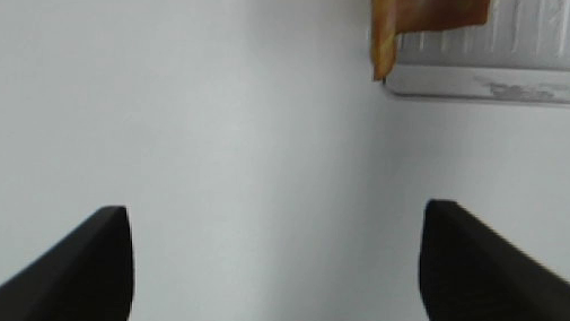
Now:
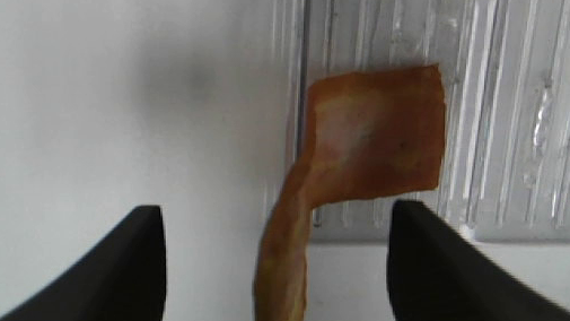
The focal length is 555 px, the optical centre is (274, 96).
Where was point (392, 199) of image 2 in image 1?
[454, 31]
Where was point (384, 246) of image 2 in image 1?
[448, 70]
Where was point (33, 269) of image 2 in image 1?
[225, 75]
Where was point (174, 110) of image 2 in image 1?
out of view
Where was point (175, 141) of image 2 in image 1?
out of view
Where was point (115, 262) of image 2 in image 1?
on the gripper
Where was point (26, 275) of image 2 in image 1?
[221, 78]
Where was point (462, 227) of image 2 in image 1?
[504, 58]
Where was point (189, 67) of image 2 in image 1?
out of view
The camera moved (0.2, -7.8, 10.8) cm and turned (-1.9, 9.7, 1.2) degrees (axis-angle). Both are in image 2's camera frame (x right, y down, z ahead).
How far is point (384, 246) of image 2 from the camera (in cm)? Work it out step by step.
Match in image 1: (448, 70)
Lens distortion: small
Corrected for the turn = (448, 70) rotated by (1.9, -9.7, -1.2) degrees = (349, 50)
Parallax in y = 50 - 246 = -196 px
Pixels from centre = 50 - 96 = -46 px
Depth = (focal length * move down - pixels from centre * move ahead) / parallax = (555 * (-7.8) - (-46) * 10.8) / (-196) = (-4329 - (-496.8)) / (-196) = -3832.2 / (-196) = 19.6 cm
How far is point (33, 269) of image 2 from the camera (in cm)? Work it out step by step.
Match in image 1: (225, 75)
Lens distortion: small
Corrected for the turn = (225, 75) rotated by (1.9, -9.7, -1.2) degrees = (127, 58)
Parallax in y = 58 - 269 = -211 px
Pixels from centre = 58 - 96 = -38 px
Depth = (focal length * move down - pixels from centre * move ahead) / parallax = (555 * (-7.8) - (-38) * 10.8) / (-211) = (-4329 - (-410.4)) / (-211) = -3918.6 / (-211) = 18.6 cm
